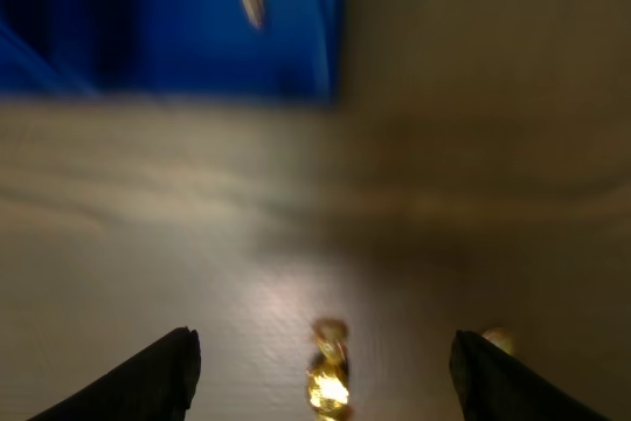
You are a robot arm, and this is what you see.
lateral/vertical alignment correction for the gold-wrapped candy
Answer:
left 0.2 centimetres; down 8.7 centimetres
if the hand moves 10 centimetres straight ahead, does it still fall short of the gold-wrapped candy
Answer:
no
